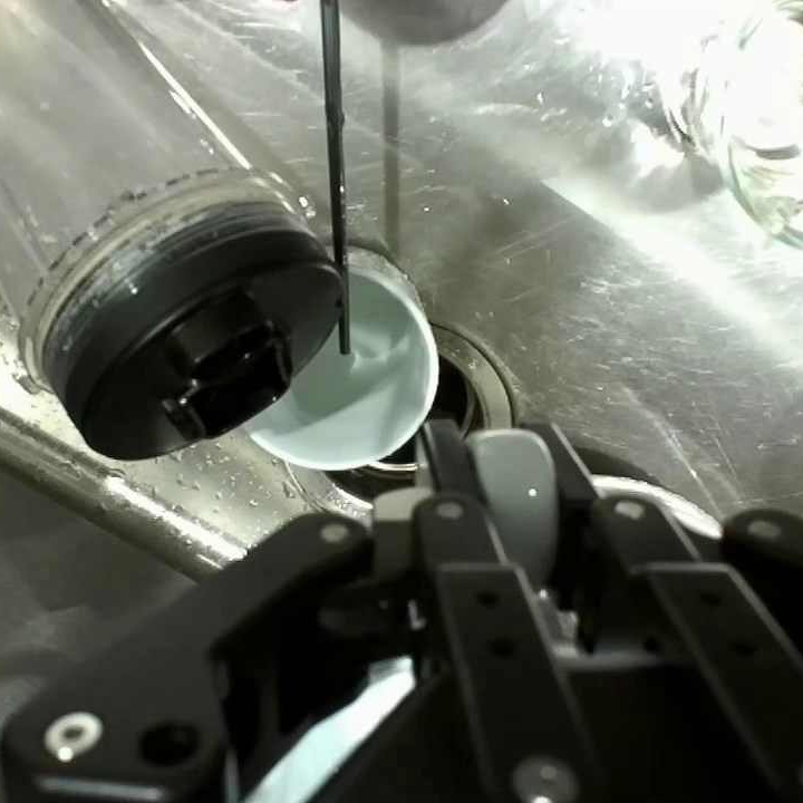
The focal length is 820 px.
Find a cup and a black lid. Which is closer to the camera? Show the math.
Cup: pixel (350, 410), depth ≈ 37.0 cm
Black lid: pixel (177, 349), depth ≈ 22.3 cm
Depths: 22.3 < 37.0
Closer: black lid
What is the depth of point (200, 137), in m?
0.26
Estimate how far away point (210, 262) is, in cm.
22.4
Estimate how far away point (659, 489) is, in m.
0.41
